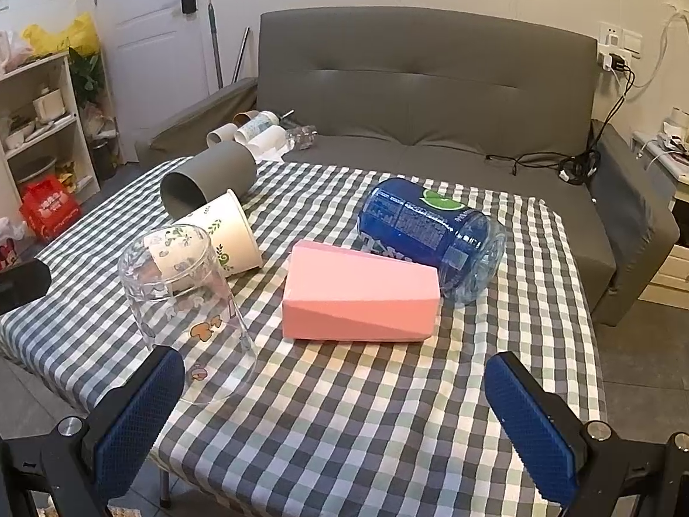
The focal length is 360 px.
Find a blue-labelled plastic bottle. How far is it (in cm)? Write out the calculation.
Position in the image: (405, 221)
Opposite edges: (363, 204), (495, 270)
Size in pixels = sqrt((495 - 363)**2 + (270 - 204)**2) = 148 px
Physical size ~ 11.7 cm
Distance from the camera = focal length * physical size / size in pixels = 360 * 11.7 / 148 = 28.5 cm
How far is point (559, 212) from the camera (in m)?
0.763
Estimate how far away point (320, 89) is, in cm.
114.3
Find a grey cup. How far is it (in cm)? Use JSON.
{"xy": [226, 165], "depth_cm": 36.7}
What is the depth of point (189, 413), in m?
0.196
